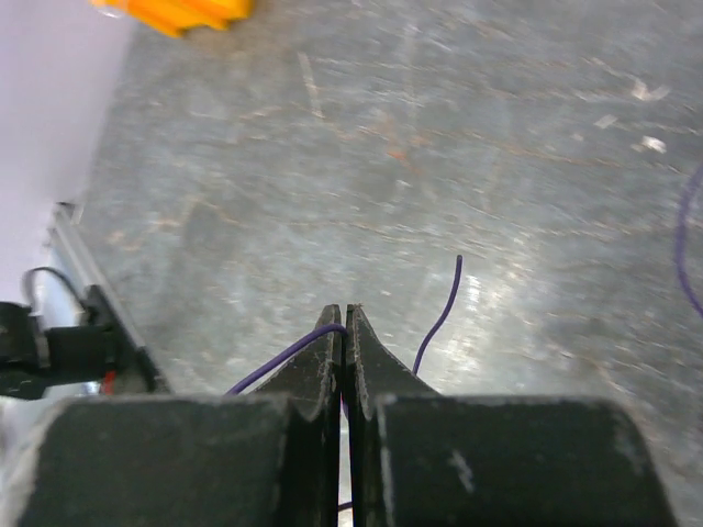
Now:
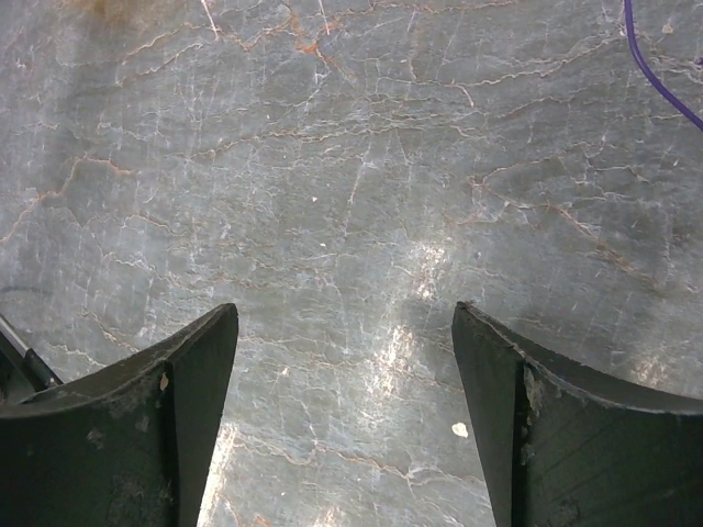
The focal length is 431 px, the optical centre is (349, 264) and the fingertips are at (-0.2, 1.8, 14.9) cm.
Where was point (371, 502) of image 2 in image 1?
out of view
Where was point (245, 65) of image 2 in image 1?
[340, 155]
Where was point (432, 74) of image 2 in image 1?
[503, 210]
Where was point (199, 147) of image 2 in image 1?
[295, 218]
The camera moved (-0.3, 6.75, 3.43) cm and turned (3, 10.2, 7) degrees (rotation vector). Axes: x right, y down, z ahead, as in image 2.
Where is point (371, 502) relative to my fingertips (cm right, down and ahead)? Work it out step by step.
In image 1: out of view, so can't triangulate
Estimated depth ≈ 20.8 cm
Right of the camera = (x - centre x) * depth / focal length = (371 - 349) * 20.8 / 431 = 1.1 cm
Down from the camera = (y - centre y) * depth / focal length = (502 - 264) * 20.8 / 431 = 11.5 cm
Offset = (right, down, depth) - fingertips = (1.1, 11.5, 20.8) - (-0.2, 1.8, 14.9) = (1.3, 9.7, 5.9) cm
Between the fingers? no
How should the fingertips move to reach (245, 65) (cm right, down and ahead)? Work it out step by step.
In image 1: (340, 155)
Lens distortion: small
Without the rotation = (340, 155) rotated by (-3, -10.2, -7) degrees = (251, 183)
Shift in y = 183 - 65 = 118 px
Pixels from centre = 183 - 264 = -81 px
Depth = (focal length * move down - pixels from centre * move ahead) / shift = (431 * 6.75 - (-81) * 3.43) / 118 = (2909.25 - (-277.83)) / 118 = 3187.08 / 118 = 27.0 cm
Right of the camera ≈ -6.6 cm
Down from the camera ≈ -12.6 cm
Offset = (right, down, depth) - fingertips = (-6.6, -12.6, 27.0) - (-0.2, 1.8, 14.9) = (-6.4, -14.4, 12.1) cm
Between the fingers? no
